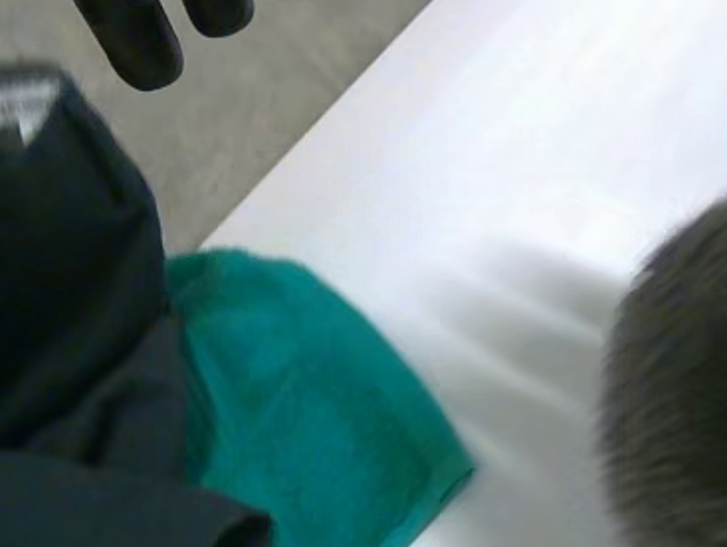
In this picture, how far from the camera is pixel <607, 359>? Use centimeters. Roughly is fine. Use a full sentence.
The range from the camera to pixel <607, 359> is 22 cm.

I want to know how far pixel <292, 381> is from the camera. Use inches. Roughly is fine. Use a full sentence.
Pixel <292, 381> sits 12 in from the camera.

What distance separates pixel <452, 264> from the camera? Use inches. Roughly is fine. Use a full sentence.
Seen from the camera, pixel <452, 264> lies at a depth of 13 in.

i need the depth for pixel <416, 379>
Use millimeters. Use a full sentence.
The range from the camera to pixel <416, 379> is 281 mm.

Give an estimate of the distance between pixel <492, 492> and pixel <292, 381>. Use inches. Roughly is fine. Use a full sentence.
Pixel <492, 492> and pixel <292, 381> sit about 4 in from each other.

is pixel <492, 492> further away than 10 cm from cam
yes

